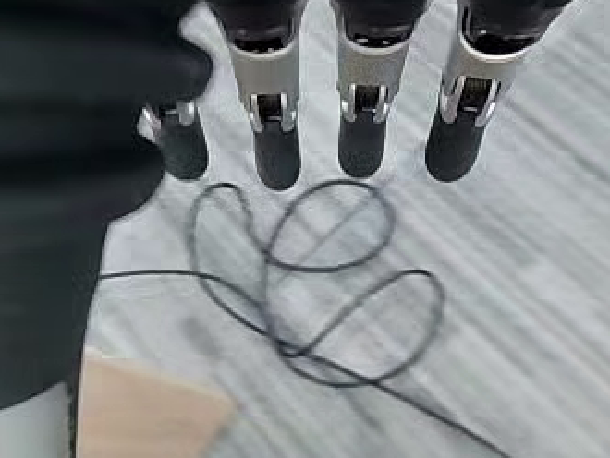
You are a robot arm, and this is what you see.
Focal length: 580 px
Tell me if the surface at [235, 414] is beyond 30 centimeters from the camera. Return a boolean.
True
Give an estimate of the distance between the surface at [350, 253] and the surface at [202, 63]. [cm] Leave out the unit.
58.5
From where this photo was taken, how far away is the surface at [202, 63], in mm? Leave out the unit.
73
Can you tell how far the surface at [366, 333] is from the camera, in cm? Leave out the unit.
61.7
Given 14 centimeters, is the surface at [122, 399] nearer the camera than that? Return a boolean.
False
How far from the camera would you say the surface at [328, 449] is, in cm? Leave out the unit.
57.7
